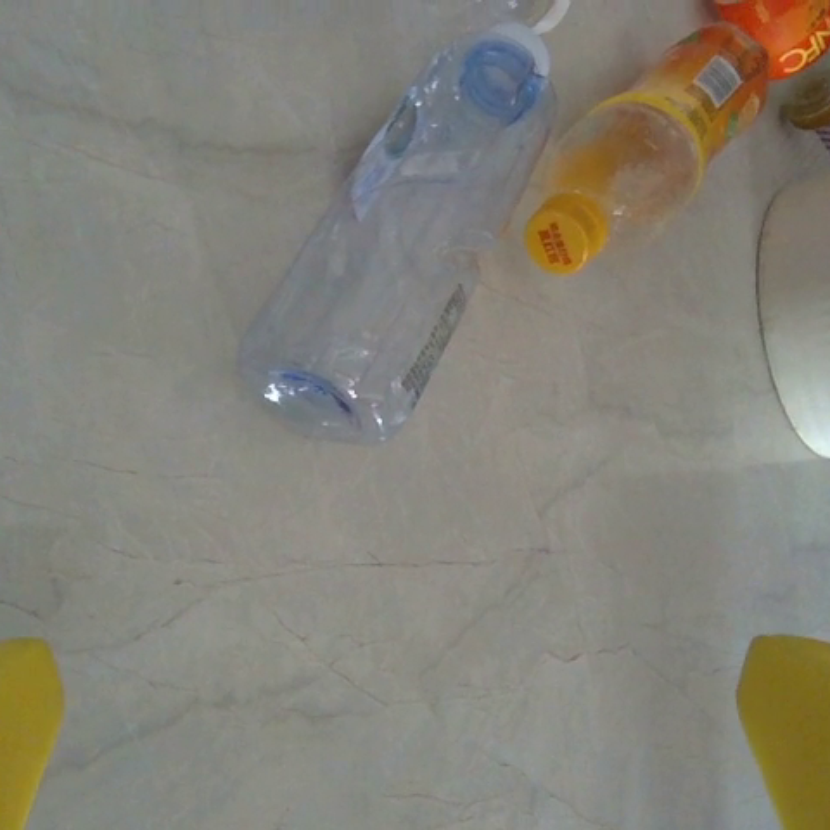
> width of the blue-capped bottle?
52 mm
